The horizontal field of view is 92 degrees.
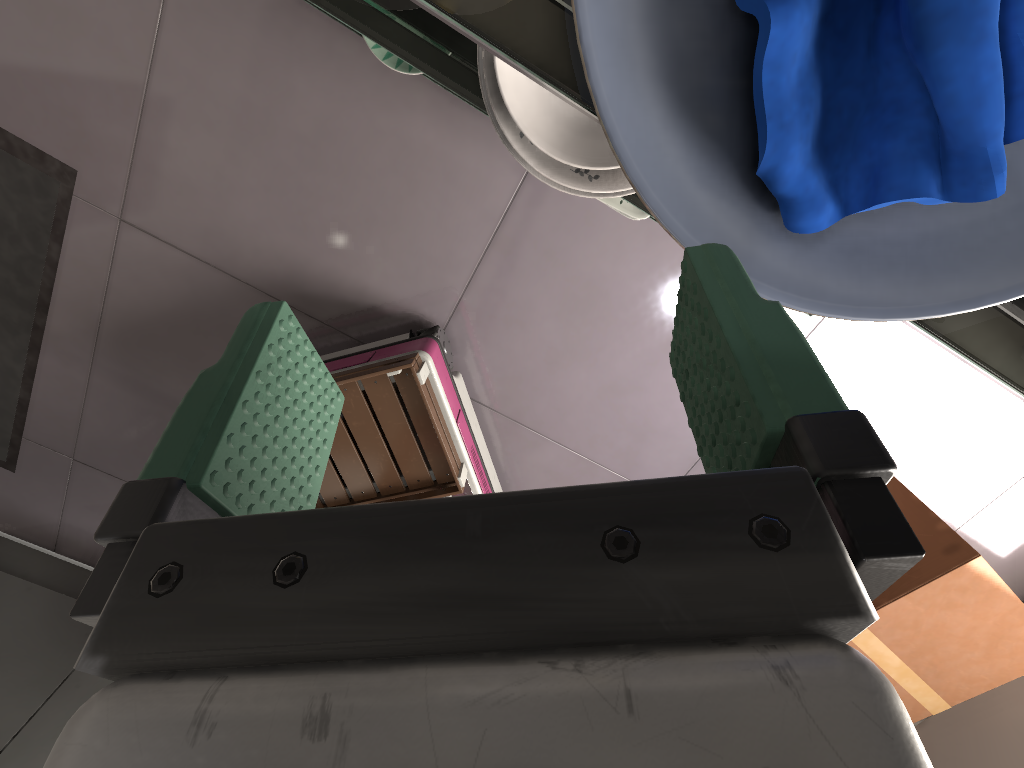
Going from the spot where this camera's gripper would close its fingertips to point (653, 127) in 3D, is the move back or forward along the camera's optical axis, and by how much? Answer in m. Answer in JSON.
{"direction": "forward", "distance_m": 0.059}

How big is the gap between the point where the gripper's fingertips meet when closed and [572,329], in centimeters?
114.9

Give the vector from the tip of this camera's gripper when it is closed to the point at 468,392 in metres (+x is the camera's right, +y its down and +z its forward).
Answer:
(-0.113, 0.037, 1.220)

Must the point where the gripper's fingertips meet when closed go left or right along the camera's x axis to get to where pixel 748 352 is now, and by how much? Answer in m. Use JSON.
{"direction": "right", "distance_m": 0.048}

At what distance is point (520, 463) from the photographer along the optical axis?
4.732ft

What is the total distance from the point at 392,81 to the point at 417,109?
0.071 m

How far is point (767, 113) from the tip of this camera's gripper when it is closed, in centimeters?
12.9

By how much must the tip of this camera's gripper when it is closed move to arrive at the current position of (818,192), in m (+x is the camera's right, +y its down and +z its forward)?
(0.123, -0.060, 0.059)

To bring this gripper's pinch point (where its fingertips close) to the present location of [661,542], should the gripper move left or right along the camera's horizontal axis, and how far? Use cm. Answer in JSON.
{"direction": "right", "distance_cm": 2.4}

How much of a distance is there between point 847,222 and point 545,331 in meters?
1.066

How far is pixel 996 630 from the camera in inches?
45.27

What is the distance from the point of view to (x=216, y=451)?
0.091 m

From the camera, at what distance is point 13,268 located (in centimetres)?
125.7

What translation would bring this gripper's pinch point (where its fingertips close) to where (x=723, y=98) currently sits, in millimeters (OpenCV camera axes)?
(86, -95, 57)

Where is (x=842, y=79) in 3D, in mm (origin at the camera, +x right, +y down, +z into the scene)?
(120, -111, 180)

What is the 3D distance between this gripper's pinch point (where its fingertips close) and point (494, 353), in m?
1.171

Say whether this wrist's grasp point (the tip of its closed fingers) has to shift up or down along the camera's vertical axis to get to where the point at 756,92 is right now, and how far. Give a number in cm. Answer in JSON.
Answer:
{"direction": "up", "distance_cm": 8.7}

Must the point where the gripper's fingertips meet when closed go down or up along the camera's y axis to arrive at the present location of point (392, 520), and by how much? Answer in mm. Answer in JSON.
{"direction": "down", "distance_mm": 32}

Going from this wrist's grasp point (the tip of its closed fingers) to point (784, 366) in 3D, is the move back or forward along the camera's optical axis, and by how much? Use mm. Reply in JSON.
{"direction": "back", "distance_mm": 47}

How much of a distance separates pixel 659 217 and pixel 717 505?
0.159m
